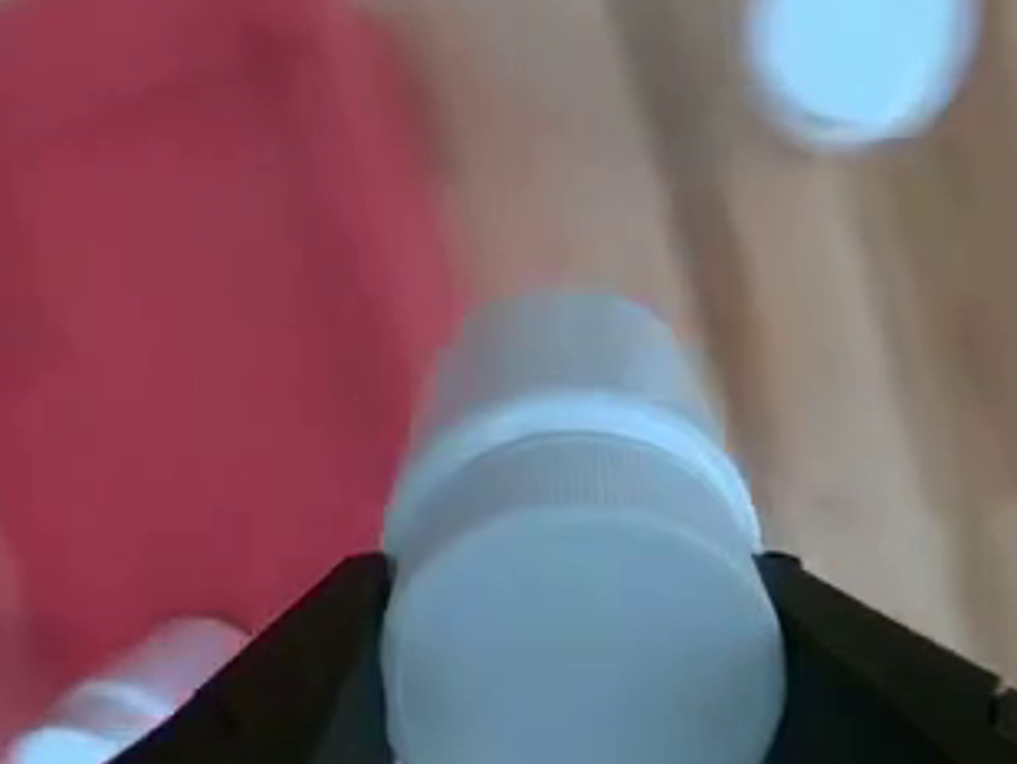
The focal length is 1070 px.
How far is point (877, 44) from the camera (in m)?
0.191
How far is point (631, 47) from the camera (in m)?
0.269
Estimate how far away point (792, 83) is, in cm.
19.5
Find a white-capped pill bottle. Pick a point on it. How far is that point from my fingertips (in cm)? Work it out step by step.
Where the fingertips would meet: pixel (578, 595), depth: about 10.9 cm
White-capped pill bottle: pixel (582, 627), depth: about 9.0 cm
Forward = object depth - fingertip depth = 9.0 - 10.9 = -1.9 cm
Right of the fingertips: about -0.2 cm
Down from the fingertips: about -0.1 cm
Total distance = sqrt(forward^2 + right^2 + down^2) = sqrt((-1.9)^2 + (-0.2)^2 + (-0.1)^2) = 1.9 cm
